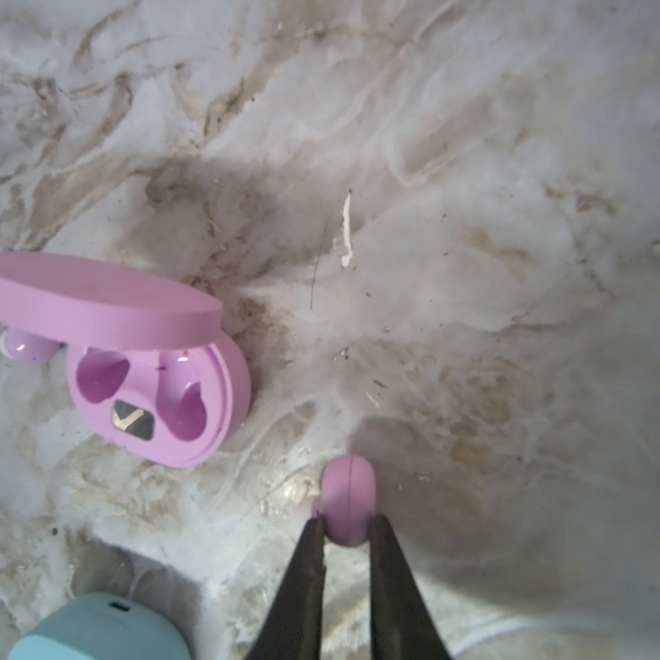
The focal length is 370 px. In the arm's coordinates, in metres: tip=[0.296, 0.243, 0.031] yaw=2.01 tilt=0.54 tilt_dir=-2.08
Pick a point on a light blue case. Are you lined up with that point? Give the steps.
Light blue case: pixel (100, 626)
Where the gripper would land: (342, 537)
Gap right in the image: about -0.083 m
Gap up in the image: about -0.043 m
Image right, in the arm's axes = (cos(yaw), sin(yaw)) = (cos(2.01), sin(2.01)) = (-0.425, 0.905)
Image up, in the arm's axes = (-sin(yaw), cos(yaw)) = (-0.905, -0.425)
Move = gap right * image right + gap up * image up = -0.083 * (-0.425, 0.905) + (-0.043) * (-0.905, -0.425) = (0.074, -0.057) m
Goal = tip + move = (0.296, 0.243) + (0.074, -0.057) = (0.370, 0.186) m
Distance to move = sqrt(0.074^2 + (-0.057)^2) = 0.093 m
Lined up (within 0.02 m)? 0.093 >= 0.02, so no
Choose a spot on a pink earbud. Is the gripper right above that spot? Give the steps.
Pink earbud: pixel (23, 347)
Where the gripper would land: (342, 537)
Gap right in the image: about -0.114 m
Gap up in the image: about 0.042 m
Image right, in the arm's axes = (cos(yaw), sin(yaw)) = (cos(2.01), sin(2.01)) = (-0.425, 0.905)
Image up, in the arm's axes = (-sin(yaw), cos(yaw)) = (-0.905, -0.425)
Move = gap right * image right + gap up * image up = -0.114 * (-0.425, 0.905) + 0.042 * (-0.905, -0.425) = (0.010, -0.121) m
Goal = tip + move = (0.296, 0.243) + (0.010, -0.121) = (0.306, 0.122) m
Distance to move = sqrt(0.010^2 + (-0.121)^2) = 0.121 m
Lined up (within 0.02 m)? 0.121 >= 0.02, so no
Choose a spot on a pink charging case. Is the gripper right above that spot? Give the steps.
Pink charging case: pixel (155, 367)
Where the gripper would land: (342, 537)
Gap right in the image: about -0.055 m
Gap up in the image: about 0.039 m
Image right, in the arm's axes = (cos(yaw), sin(yaw)) = (cos(2.01), sin(2.01)) = (-0.425, 0.905)
Image up, in the arm's axes = (-sin(yaw), cos(yaw)) = (-0.905, -0.425)
Move = gap right * image right + gap up * image up = -0.055 * (-0.425, 0.905) + 0.039 * (-0.905, -0.425) = (-0.012, -0.066) m
Goal = tip + move = (0.296, 0.243) + (-0.012, -0.066) = (0.284, 0.177) m
Distance to move = sqrt((-0.012)^2 + (-0.066)^2) = 0.067 m
Lined up (within 0.02 m)? 0.067 >= 0.02, so no
